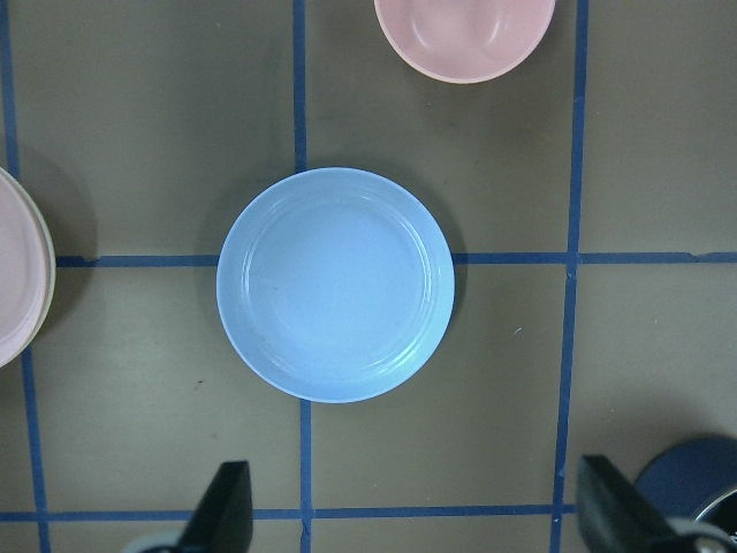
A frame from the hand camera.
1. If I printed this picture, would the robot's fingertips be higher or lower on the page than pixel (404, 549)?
Higher
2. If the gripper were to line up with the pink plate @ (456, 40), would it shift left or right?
Right
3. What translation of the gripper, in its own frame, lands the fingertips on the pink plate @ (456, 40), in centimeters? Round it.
Right by 6 centimeters / up by 22 centimeters / forward by 31 centimeters
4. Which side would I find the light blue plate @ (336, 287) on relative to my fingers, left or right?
Left
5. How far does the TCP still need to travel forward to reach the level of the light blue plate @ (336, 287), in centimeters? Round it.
31 centimeters
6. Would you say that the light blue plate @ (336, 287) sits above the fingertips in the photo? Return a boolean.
True
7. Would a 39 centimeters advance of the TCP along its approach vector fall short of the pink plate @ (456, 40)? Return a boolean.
False
